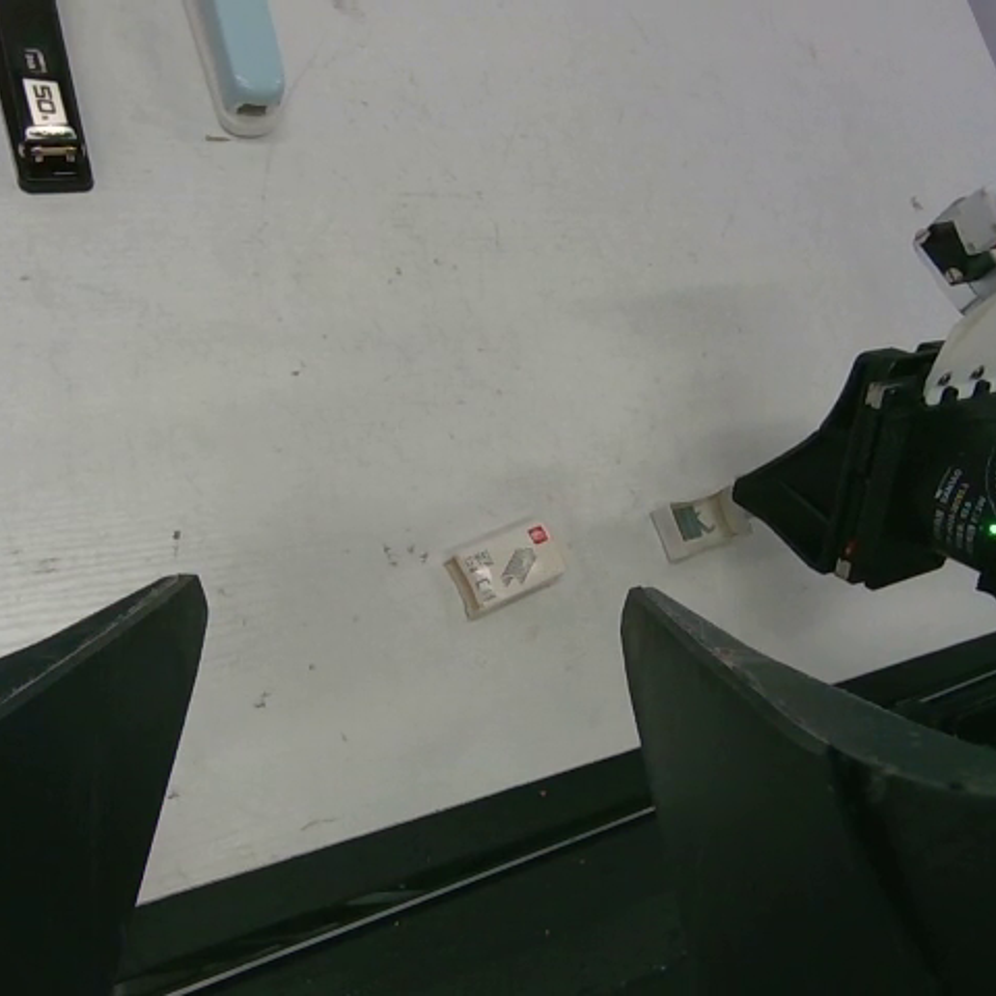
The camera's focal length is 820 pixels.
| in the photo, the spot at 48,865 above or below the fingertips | below |
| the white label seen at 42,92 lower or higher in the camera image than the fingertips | higher |
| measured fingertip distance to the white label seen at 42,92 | 32.3 cm |
